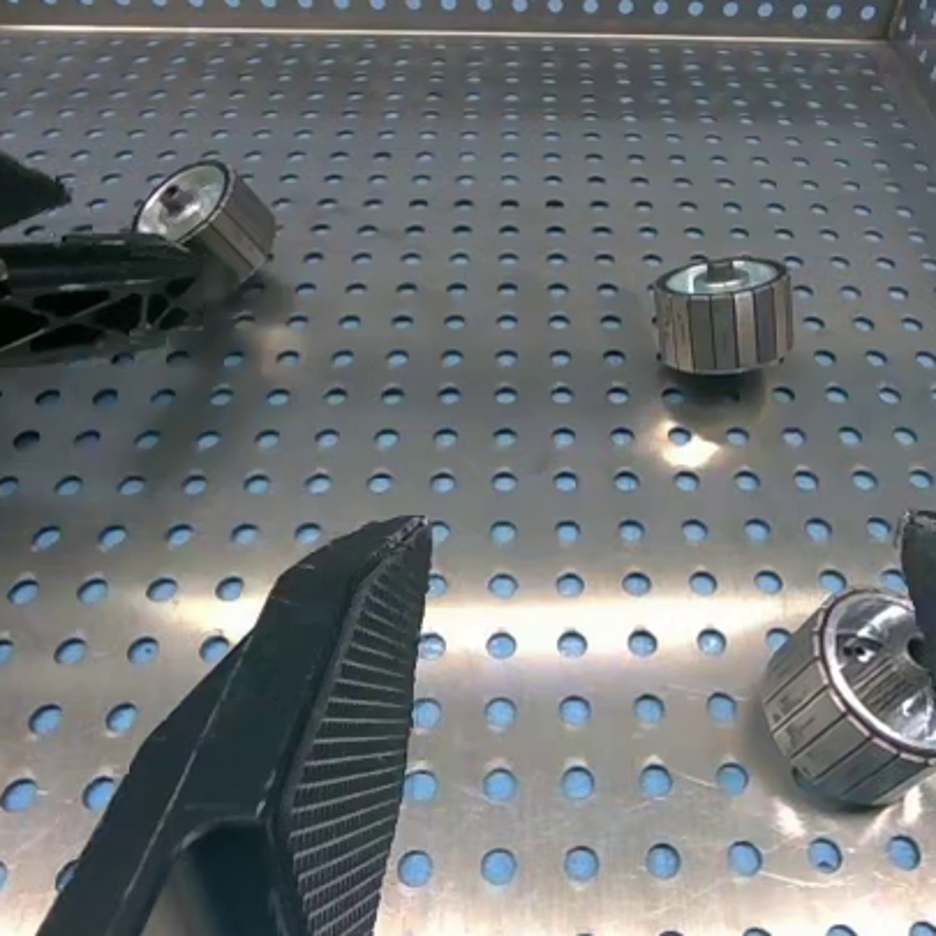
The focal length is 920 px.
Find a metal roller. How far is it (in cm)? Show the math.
Location: (847, 685)
Endpoints: (829, 602), (868, 804)
Apparent span = √((868 − 829)² + (804 − 602)²) = 206 px
Actual span ≈ 3.9 cm
Distance from the camera = focal length × actual span / apparent span = 920 × 3.9 / 206 = 17.4 cm
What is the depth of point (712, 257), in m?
0.303
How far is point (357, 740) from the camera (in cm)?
7.5
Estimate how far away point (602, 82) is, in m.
0.380
